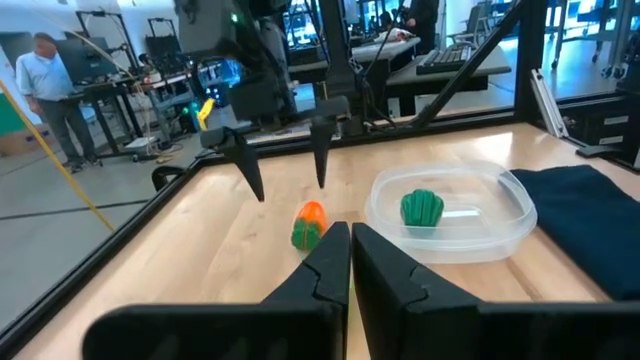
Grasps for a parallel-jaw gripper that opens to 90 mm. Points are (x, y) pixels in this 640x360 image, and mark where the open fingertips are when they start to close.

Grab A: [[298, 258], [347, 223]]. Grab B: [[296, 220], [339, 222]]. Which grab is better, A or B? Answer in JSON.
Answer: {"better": "B", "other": "slips"}

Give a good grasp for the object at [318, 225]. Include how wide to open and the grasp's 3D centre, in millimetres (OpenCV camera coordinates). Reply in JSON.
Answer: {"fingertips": [[286, 232], [339, 230]], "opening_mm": 71, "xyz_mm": [-13, 62, 417]}

